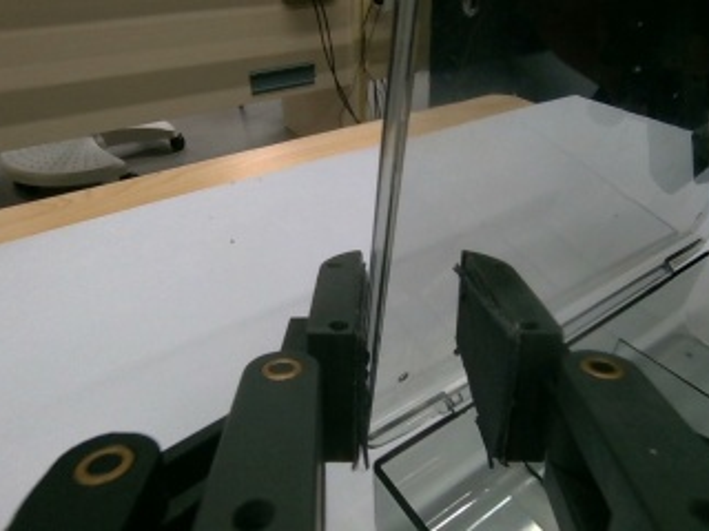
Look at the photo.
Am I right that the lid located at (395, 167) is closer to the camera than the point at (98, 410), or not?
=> yes
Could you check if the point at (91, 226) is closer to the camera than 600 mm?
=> yes
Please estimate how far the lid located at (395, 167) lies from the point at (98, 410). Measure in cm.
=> 17.6 cm
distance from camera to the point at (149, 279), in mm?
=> 263 mm
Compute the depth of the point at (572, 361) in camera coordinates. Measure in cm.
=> 6.8 cm
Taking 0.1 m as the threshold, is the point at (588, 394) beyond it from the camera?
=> no
